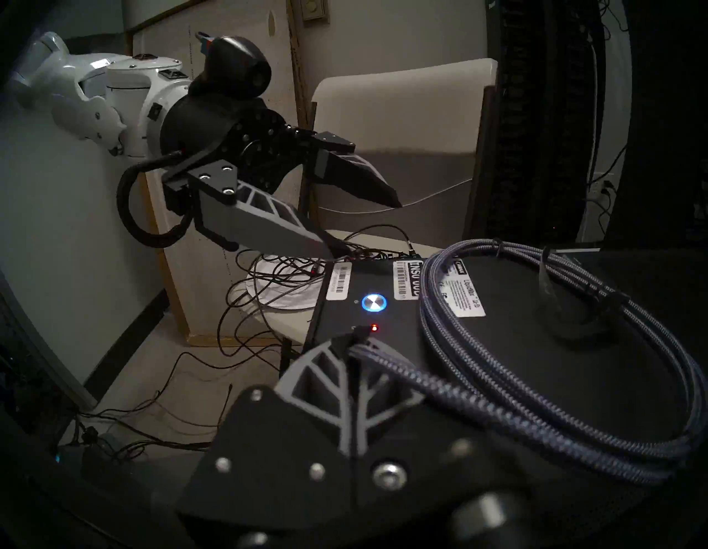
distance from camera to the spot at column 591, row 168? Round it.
77 centimetres

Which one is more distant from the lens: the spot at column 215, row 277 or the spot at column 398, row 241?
the spot at column 215, row 277

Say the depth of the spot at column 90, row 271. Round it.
88 centimetres

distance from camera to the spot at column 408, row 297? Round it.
19 centimetres

